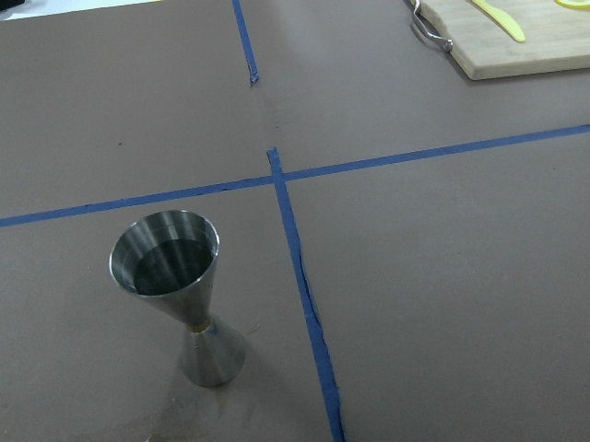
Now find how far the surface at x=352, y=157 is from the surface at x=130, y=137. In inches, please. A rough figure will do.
9 inches

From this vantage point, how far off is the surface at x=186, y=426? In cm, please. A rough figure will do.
25 centimeters

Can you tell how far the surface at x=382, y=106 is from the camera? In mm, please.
444 millimeters

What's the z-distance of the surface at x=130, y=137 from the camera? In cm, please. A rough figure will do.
43 centimeters

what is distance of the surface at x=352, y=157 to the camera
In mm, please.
397 millimeters

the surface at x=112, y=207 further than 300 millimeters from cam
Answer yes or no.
yes

